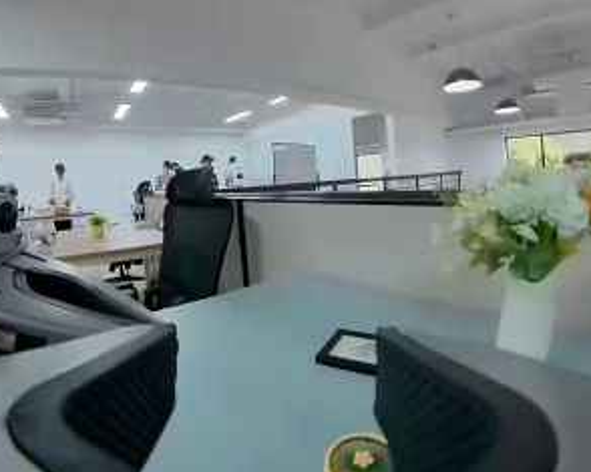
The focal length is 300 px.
Question: How far back from the lens is pixel (159, 1)?
Answer: I'd say 2.31 m.

Question: Estimate the camera's range to pixel (115, 163).
Answer: Roughly 4.94 m.

Question: What's the distance to pixel (185, 7) from the camera position?
Answer: It's 2.49 m away.

